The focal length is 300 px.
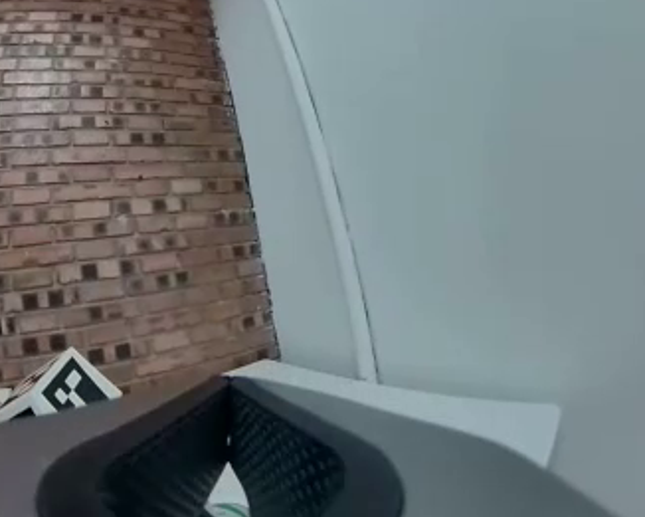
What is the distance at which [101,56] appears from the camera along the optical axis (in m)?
0.703

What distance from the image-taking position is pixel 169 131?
2.782ft

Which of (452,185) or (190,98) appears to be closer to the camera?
(452,185)

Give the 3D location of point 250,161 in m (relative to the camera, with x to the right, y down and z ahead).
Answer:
(-0.243, -0.342, 0.995)

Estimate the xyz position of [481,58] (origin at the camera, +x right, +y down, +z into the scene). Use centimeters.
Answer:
(28.7, -31.9, 44.2)

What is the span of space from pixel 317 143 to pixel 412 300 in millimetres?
423

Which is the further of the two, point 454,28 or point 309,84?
point 309,84

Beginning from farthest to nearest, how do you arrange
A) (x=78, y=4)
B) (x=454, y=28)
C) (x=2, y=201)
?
(x=78, y=4)
(x=2, y=201)
(x=454, y=28)

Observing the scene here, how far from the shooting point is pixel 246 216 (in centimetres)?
100.3

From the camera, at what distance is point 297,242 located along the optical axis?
86.7 centimetres

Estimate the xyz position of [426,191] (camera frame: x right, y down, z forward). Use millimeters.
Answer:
(199, -123, 573)

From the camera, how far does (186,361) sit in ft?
2.664

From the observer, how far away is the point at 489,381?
52.5 cm

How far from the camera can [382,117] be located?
23.91 inches

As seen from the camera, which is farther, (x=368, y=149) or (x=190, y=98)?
(x=190, y=98)

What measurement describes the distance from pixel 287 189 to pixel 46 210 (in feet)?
2.326

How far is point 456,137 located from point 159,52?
1.046m

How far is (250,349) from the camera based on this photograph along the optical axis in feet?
3.129

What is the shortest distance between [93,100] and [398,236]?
97.8 cm

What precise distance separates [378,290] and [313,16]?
28.16 inches

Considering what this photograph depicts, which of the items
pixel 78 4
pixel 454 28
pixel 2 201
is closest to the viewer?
pixel 454 28

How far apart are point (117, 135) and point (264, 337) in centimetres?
82.7

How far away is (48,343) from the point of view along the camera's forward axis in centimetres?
56.0
